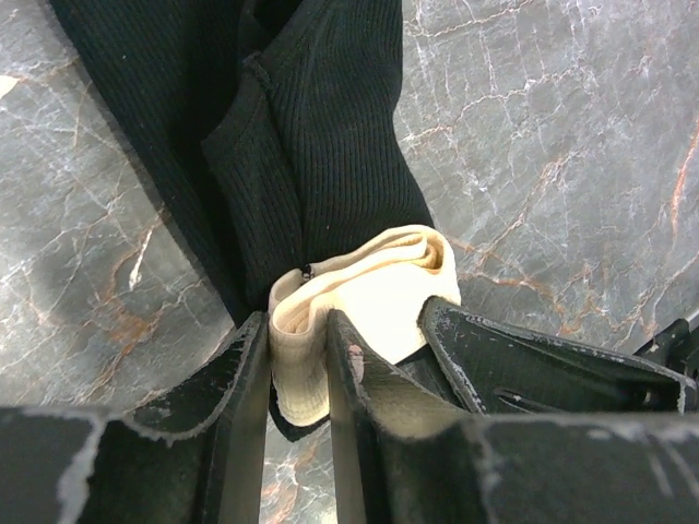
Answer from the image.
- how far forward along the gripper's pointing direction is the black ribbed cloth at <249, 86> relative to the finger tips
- 5.2 cm.
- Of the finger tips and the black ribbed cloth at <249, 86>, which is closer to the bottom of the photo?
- The finger tips.
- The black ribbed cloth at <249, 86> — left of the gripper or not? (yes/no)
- Yes.
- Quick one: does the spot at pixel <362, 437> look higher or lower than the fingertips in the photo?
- Lower.
